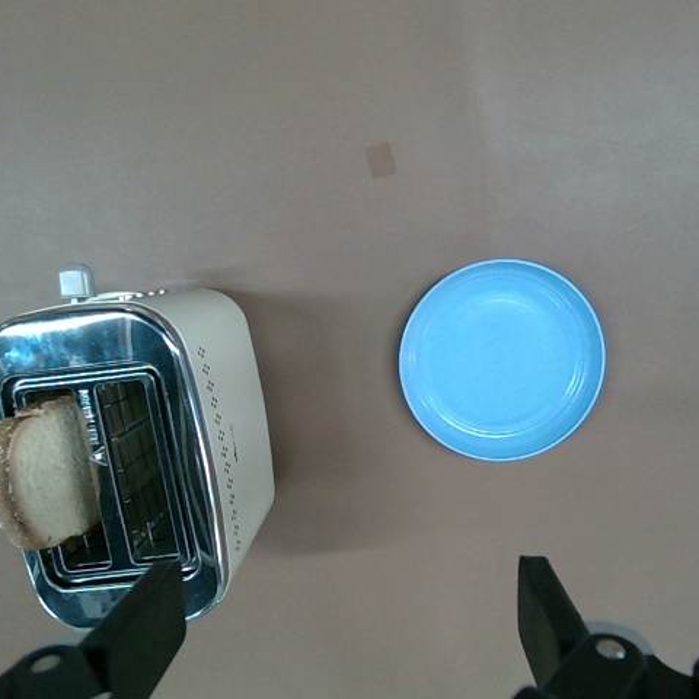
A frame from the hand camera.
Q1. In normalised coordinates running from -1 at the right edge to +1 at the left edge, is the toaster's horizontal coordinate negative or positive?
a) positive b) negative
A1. a) positive

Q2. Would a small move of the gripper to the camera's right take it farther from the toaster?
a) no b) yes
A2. b) yes

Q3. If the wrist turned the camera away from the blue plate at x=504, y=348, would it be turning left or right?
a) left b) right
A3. a) left

